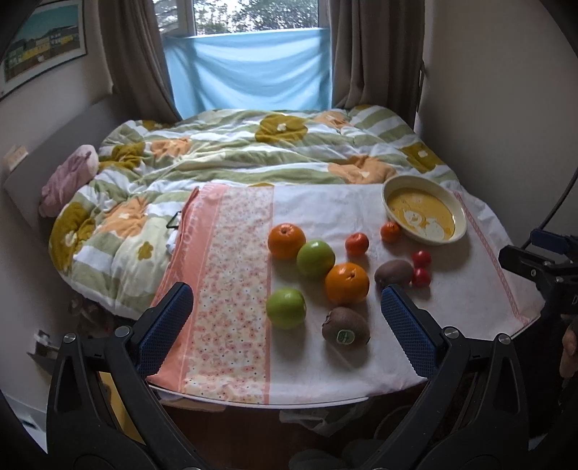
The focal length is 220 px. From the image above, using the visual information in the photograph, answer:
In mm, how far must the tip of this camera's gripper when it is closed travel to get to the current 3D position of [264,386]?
185

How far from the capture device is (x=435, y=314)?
0.26m

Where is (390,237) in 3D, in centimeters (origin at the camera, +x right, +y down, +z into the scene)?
(17.3, 2.8, 34.8)

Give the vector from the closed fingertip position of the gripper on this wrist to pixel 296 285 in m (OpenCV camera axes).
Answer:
(0.012, 0.060, 0.185)

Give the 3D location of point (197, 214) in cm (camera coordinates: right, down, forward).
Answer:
(-18.2, -1.2, 42.1)

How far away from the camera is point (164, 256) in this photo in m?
0.59

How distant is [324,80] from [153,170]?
48.95 inches

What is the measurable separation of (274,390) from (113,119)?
163.6 centimetres

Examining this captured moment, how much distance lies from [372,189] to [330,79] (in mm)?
1185

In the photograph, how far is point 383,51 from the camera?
3.073 ft

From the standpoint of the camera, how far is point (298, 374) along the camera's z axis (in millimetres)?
225

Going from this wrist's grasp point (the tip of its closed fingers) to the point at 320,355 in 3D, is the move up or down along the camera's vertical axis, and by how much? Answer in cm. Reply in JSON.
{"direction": "down", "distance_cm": 13.5}

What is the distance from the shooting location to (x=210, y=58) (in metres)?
1.17

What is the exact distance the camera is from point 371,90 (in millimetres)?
1093

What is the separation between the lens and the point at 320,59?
1.22 meters

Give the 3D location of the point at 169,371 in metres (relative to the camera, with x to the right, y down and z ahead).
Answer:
(-0.156, 0.199, 0.212)

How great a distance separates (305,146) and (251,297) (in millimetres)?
757

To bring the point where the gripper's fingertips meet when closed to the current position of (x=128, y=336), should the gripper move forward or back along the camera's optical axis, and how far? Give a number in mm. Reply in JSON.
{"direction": "back", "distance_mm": 71}

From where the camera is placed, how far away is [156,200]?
774 mm

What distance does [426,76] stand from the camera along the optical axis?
3.338ft

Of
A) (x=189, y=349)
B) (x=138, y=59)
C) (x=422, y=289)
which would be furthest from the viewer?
(x=138, y=59)

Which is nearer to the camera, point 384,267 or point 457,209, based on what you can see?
point 384,267

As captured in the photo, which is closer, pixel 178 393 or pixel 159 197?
pixel 178 393

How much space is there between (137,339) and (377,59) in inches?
57.49

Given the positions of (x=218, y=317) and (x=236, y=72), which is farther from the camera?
(x=236, y=72)

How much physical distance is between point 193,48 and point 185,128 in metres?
0.63

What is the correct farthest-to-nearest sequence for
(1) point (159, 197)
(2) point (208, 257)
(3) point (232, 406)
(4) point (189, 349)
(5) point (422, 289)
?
1. (1) point (159, 197)
2. (2) point (208, 257)
3. (5) point (422, 289)
4. (4) point (189, 349)
5. (3) point (232, 406)
